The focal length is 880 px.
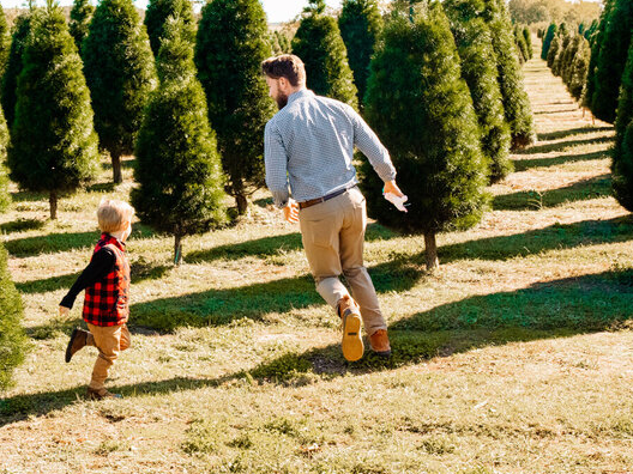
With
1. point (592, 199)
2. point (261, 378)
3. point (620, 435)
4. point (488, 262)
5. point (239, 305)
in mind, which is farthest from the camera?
point (592, 199)

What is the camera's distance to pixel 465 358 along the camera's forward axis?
32.7ft

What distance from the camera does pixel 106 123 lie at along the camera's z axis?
22.6m

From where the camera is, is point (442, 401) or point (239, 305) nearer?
point (442, 401)

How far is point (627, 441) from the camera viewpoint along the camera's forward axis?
7.63m

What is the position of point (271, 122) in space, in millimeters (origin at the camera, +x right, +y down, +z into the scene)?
(-408, -1024, 7835)

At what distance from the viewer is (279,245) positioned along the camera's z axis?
640 inches

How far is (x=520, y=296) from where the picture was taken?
1268 centimetres

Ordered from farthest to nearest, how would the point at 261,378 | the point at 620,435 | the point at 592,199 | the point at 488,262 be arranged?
the point at 592,199
the point at 488,262
the point at 261,378
the point at 620,435

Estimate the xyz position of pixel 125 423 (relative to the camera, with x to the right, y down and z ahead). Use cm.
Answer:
(-179, 174, 809)

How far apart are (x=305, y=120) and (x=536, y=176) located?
16737mm

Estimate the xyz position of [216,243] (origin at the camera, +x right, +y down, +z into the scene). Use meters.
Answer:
(-1.91, 0.12, 16.56)

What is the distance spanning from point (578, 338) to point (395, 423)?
3557 millimetres

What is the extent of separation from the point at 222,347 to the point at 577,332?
4.17 metres

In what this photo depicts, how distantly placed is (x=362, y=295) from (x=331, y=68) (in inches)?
611

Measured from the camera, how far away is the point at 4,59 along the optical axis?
1069 inches

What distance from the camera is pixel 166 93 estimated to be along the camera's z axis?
48.5 feet

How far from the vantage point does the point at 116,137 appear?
22573 millimetres

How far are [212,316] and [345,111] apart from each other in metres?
4.69

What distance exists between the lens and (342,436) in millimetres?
7778

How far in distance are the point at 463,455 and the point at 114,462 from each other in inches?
111

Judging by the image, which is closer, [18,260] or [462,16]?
[18,260]
